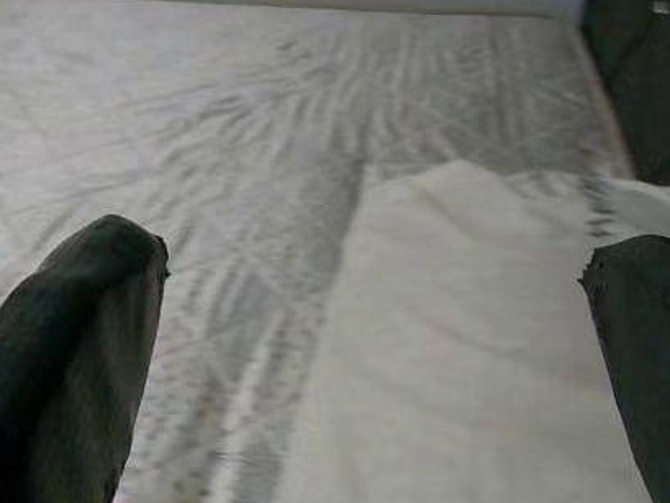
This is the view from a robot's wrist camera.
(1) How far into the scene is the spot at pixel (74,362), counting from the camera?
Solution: 7 centimetres
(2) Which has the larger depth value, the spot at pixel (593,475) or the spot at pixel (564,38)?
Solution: The spot at pixel (564,38)
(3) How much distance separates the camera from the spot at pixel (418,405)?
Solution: 35 centimetres
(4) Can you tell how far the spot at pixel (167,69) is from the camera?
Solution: 106 centimetres
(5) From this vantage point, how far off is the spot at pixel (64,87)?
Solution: 101 centimetres
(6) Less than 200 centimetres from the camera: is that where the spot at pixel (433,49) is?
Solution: Yes
